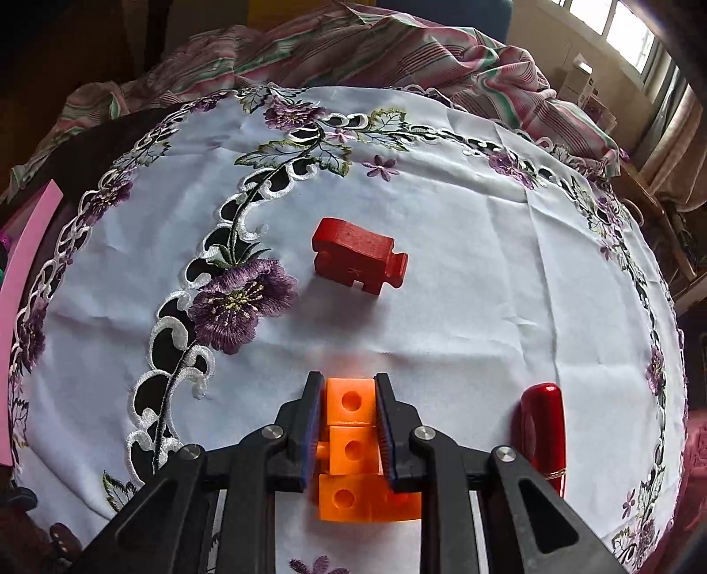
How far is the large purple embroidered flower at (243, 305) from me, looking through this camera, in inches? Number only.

5.3

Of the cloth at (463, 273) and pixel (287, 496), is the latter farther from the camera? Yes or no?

No.

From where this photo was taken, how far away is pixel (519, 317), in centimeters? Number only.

14.8

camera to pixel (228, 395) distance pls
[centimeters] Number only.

11.5

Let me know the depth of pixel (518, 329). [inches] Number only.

5.7

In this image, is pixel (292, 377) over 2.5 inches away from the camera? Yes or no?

Yes.

